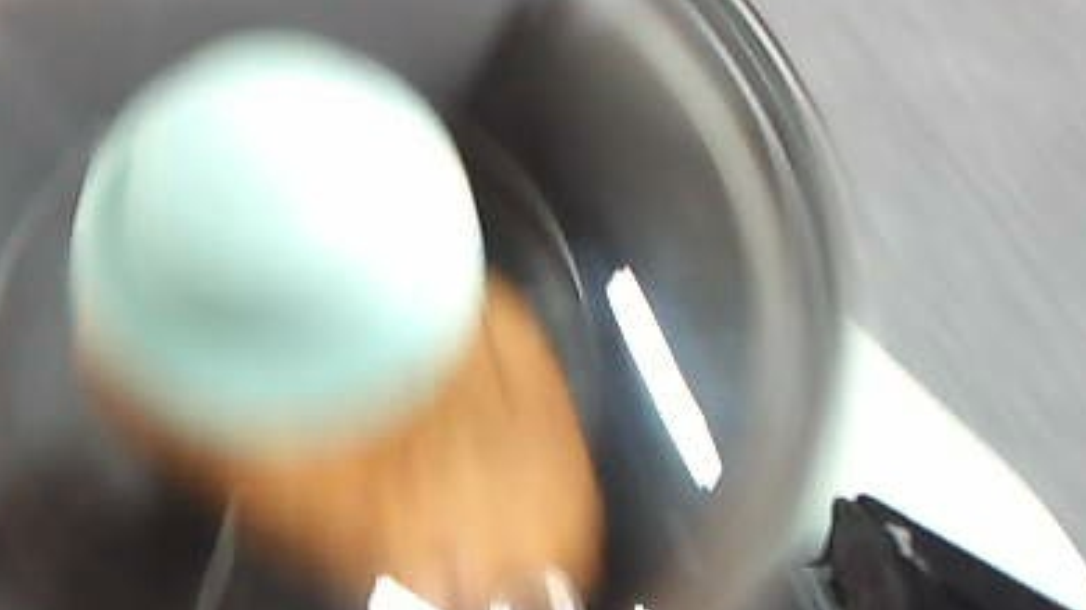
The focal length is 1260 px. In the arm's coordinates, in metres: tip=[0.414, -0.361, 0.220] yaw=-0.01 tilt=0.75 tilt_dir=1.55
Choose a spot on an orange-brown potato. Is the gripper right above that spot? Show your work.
Orange-brown potato: at (466, 472)
Going straight down, the gripper lands at: (397, 607)
Error right in the image ≈ 0.010 m
Error up in the image ≈ 0.018 m
Image right, in the arm's axes = (cos(yaw), sin(yaw)) = (cos(-0.01), sin(-0.01)) = (1.000, -0.010)
Image up, in the arm's axes = (-sin(yaw), cos(yaw)) = (0.010, 1.000)
Move = error right × image right + error up × image up = 0.010 × (1.000, -0.010) + 0.018 × (0.010, 1.000) = (0.010, 0.018) m
New position = tip + move = (0.414, -0.361) + (0.010, 0.018) = (0.424, -0.343) m
Distance to move = √(0.010² + 0.018²) = 0.021 m
Lined up (within 0.02 m)? 0.021 ≥ 0.02, so no
